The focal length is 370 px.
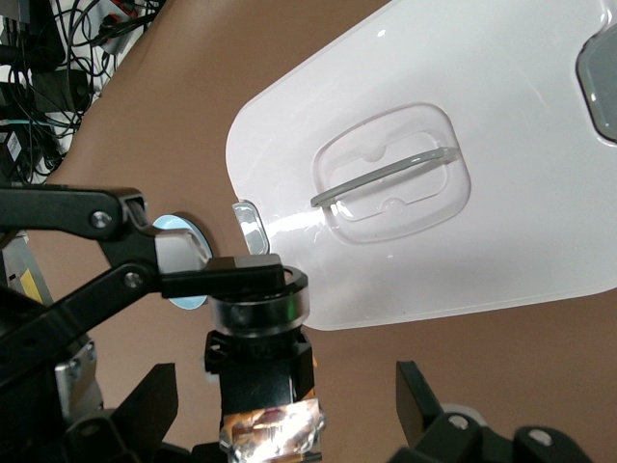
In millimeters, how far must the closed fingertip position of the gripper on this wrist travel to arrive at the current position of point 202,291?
62

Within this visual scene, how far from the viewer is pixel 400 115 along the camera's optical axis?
0.282 m

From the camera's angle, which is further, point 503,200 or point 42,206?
point 503,200

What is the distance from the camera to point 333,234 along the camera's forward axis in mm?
338

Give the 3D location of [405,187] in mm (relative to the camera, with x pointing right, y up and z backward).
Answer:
(74, 35, -291)

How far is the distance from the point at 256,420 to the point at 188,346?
24.44 inches

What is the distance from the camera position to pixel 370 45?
0.282m

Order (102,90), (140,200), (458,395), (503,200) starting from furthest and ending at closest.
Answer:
(102,90) → (458,395) → (503,200) → (140,200)

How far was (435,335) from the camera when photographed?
469 mm

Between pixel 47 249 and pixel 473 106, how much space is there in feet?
4.019

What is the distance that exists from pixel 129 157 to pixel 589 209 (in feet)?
2.510

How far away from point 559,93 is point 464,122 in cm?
5.6

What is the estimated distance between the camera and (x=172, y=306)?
0.774 m

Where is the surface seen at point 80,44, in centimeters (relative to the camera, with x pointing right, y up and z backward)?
(-47.4, 38.7, -76.0)

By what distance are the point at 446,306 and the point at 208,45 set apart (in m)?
0.518

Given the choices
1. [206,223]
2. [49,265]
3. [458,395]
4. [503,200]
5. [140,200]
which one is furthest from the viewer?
[49,265]

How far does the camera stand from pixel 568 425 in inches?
15.96

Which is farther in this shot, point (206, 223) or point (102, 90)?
point (102, 90)

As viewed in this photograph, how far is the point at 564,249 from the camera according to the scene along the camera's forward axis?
0.239m

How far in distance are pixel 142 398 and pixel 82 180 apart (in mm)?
923

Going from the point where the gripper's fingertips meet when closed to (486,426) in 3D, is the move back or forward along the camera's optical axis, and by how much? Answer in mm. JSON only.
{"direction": "back", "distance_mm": 59}

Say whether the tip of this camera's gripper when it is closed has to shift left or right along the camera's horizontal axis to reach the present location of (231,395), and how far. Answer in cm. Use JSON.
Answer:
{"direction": "left", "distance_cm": 3.3}

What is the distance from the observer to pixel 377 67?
0.929 ft

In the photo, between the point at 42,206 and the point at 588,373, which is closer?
the point at 42,206

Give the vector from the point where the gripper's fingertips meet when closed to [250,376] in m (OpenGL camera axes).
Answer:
(-0.022, -0.019, -0.041)

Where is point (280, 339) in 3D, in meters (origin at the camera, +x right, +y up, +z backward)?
(-0.017, -0.058, -0.205)

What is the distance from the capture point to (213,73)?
22.83 inches
